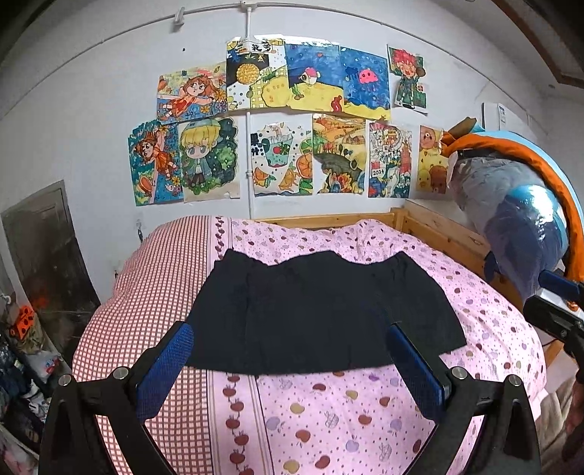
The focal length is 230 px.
The image puts the pink apple-print bedcover located at column 331, row 414 at a depth of 24.5 centimeters.
The range from the camera to the black garment located at column 316, row 311 is 35.5 centimeters.
Along the camera's viewing axis, point column 197, row 335 is 29.5 centimeters out.
